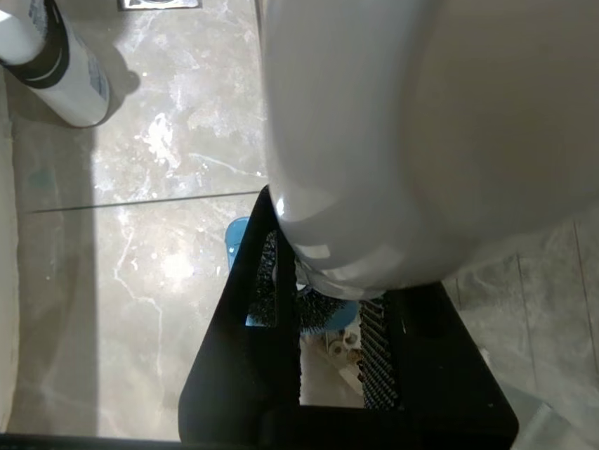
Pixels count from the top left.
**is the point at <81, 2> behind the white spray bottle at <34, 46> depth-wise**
Yes

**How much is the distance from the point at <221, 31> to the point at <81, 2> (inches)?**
6.7

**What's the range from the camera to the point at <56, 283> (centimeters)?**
49.5

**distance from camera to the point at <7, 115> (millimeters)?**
496

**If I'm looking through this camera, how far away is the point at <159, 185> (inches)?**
20.3

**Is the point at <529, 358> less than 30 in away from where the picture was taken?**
Yes

